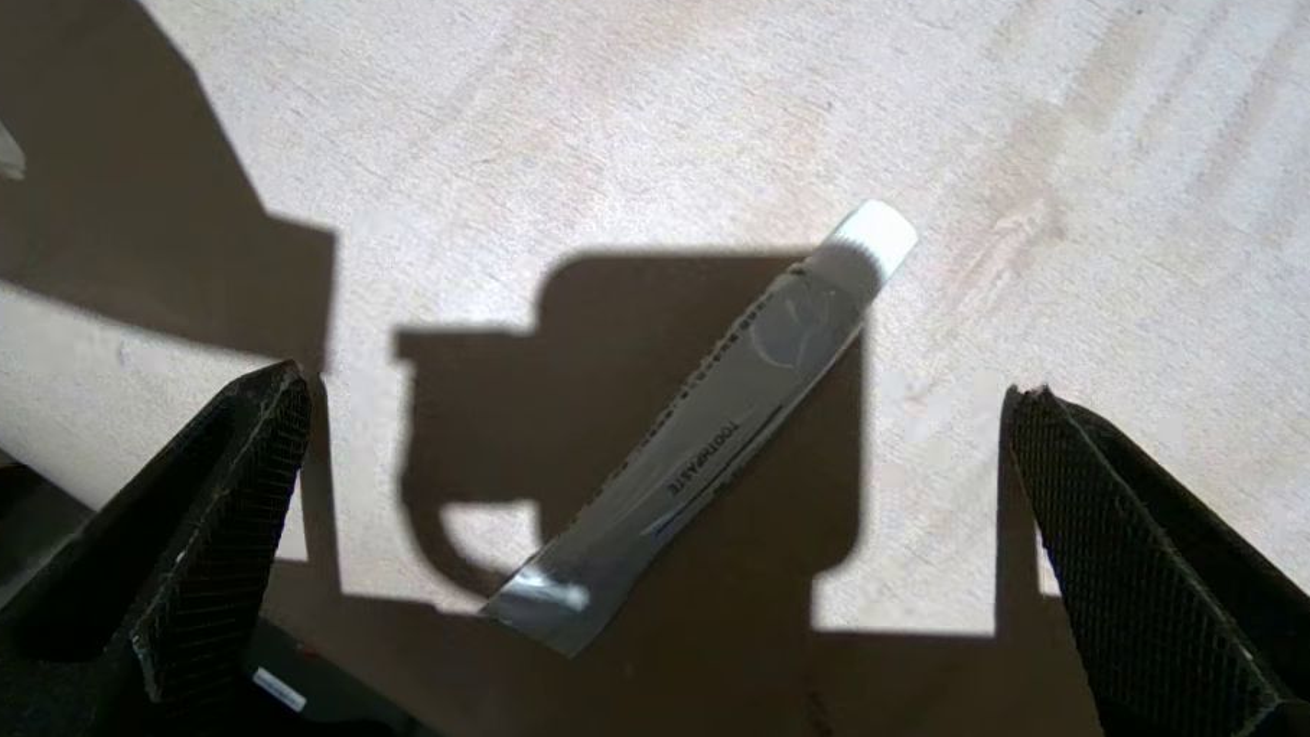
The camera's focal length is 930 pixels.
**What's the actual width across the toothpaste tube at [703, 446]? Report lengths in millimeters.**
Probably around 13 mm.

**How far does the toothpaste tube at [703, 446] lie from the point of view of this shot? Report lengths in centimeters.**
The toothpaste tube at [703, 446] sits about 11.8 cm away.

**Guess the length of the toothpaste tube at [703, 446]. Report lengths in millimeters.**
Around 77 mm, longest side.

